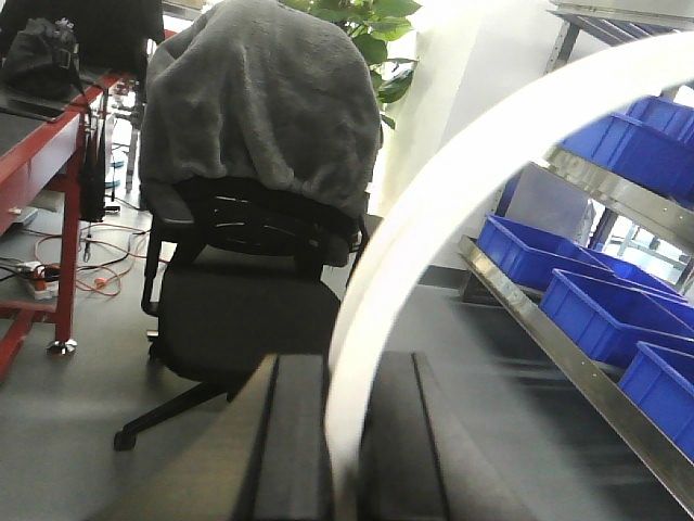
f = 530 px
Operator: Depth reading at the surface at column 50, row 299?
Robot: 1.81 m
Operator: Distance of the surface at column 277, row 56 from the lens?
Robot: 1.41 m
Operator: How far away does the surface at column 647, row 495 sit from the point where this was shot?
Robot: 1.69 m
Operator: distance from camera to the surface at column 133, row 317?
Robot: 1.83 m
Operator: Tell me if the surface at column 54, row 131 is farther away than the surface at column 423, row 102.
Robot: no
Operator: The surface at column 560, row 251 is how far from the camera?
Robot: 2.29 m
